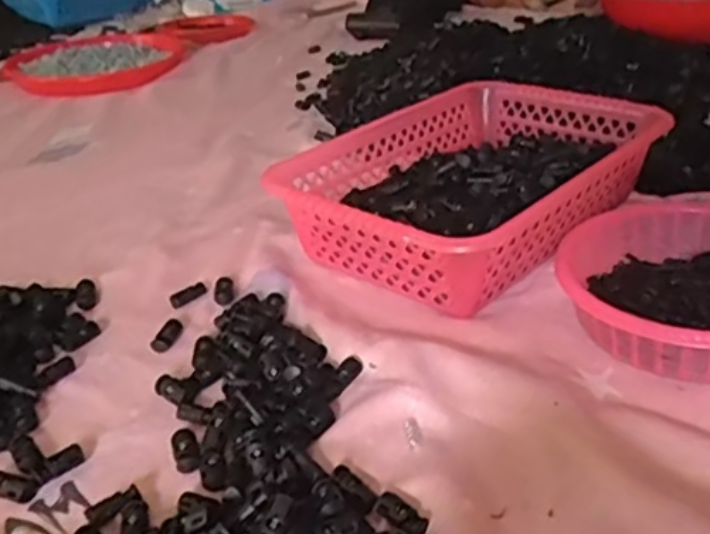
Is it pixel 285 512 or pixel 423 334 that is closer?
pixel 285 512

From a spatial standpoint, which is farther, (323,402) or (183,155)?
(183,155)

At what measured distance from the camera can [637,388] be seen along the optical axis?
46.6 centimetres

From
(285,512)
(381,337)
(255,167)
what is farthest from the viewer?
(255,167)

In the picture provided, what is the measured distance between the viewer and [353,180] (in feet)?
2.173

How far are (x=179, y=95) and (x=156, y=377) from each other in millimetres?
586

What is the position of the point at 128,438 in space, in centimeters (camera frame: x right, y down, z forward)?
(-13.0, 9.9, 46.8)

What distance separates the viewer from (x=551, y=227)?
1.841 ft

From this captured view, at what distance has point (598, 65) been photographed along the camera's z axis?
91.6cm

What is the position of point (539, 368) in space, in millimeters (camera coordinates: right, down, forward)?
(112, 62, 476)

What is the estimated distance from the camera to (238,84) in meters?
1.067

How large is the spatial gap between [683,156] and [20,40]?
43.46 inches

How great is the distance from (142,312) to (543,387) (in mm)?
294

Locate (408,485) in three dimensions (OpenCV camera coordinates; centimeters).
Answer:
(2.8, 11.4, 41.5)

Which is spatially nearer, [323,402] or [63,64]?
[323,402]

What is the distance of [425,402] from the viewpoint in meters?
0.458

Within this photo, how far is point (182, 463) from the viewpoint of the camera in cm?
43.8

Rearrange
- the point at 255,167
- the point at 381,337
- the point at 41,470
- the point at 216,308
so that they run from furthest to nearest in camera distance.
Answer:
the point at 255,167 > the point at 216,308 > the point at 381,337 > the point at 41,470

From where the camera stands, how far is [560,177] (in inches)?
24.65

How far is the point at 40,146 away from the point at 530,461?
27.10 inches

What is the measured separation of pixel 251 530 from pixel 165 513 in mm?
56

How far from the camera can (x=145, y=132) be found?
92.2cm

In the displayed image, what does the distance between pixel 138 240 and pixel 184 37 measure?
640 millimetres
